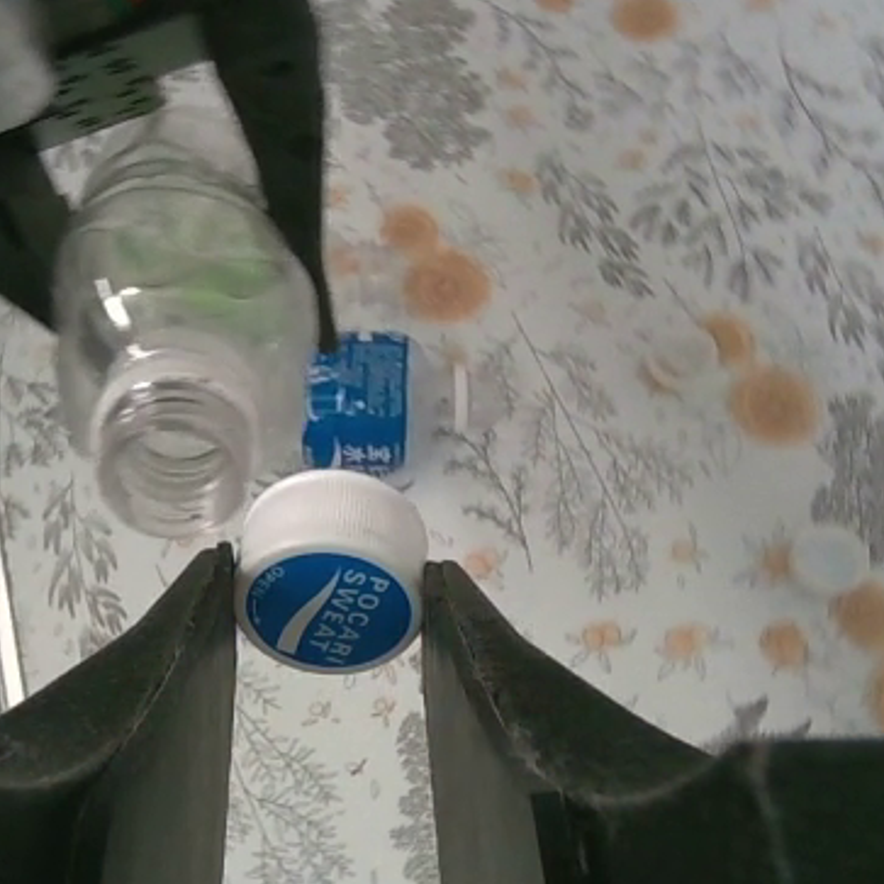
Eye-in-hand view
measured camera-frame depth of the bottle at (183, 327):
178 millimetres
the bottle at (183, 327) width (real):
56 millimetres
